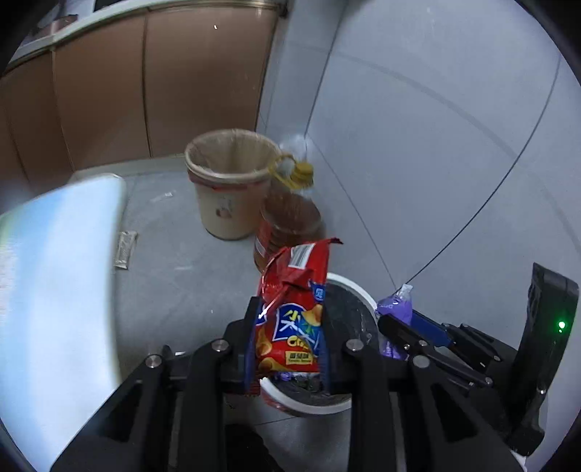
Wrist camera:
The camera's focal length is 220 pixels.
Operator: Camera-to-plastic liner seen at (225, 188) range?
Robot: Approximately 51.9 cm.
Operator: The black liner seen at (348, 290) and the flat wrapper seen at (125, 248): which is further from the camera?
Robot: The flat wrapper.
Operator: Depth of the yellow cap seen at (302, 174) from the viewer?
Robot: Approximately 44.4 cm.
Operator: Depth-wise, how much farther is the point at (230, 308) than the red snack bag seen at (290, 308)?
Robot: Approximately 48.2 cm.
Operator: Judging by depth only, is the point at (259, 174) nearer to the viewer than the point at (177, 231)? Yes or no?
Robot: Yes.
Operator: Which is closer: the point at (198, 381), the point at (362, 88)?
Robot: The point at (198, 381).
